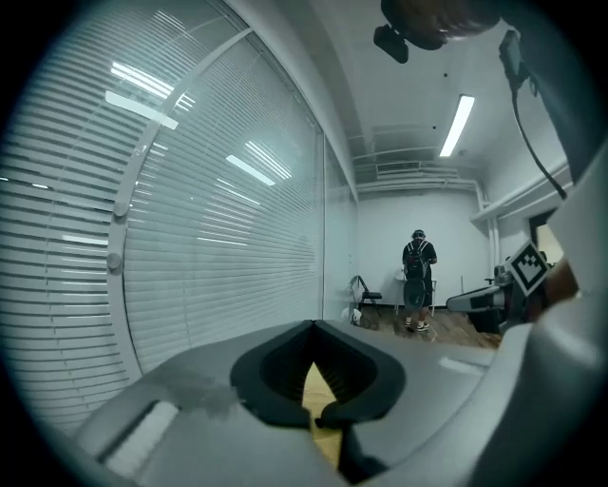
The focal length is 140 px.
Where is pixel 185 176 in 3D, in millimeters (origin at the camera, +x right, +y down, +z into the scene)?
(-335, -186, 305)

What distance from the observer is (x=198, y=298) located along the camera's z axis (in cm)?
34.3

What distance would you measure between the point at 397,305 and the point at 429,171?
3227 millimetres

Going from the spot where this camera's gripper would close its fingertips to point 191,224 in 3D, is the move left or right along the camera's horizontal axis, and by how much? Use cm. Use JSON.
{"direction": "left", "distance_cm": 32.9}

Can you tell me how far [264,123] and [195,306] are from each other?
32.22 inches

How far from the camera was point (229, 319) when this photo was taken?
1.411 feet

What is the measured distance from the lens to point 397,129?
6.483 ft

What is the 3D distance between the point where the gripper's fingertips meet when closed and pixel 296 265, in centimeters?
73.5

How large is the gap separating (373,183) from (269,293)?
3.49 metres

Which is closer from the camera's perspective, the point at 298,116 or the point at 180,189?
the point at 180,189

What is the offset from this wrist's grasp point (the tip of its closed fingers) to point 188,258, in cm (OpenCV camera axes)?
(-33.2, -1.4, 21.6)

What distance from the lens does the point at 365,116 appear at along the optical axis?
191.1 centimetres

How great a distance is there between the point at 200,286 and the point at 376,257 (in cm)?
339.0

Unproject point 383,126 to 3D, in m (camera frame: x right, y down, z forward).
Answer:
(1.400, -2.151, 2.023)

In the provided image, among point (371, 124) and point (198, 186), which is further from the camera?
point (371, 124)

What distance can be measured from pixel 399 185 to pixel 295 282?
11.313 ft

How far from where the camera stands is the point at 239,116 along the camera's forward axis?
440mm

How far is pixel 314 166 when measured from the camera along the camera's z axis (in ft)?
3.61

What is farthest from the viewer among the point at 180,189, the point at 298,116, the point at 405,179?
the point at 405,179

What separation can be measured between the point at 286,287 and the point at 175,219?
1.920 ft

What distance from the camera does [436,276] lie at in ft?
8.52

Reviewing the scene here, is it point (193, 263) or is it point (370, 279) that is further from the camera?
point (370, 279)

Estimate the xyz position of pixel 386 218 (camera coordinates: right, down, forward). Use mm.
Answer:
(1878, -607, 3136)

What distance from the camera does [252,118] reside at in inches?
19.67

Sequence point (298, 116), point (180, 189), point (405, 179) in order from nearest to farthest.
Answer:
point (180, 189)
point (298, 116)
point (405, 179)

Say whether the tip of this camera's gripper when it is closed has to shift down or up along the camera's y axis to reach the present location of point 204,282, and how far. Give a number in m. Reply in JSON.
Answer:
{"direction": "down", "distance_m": 0.063}

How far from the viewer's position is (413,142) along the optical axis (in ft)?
6.94
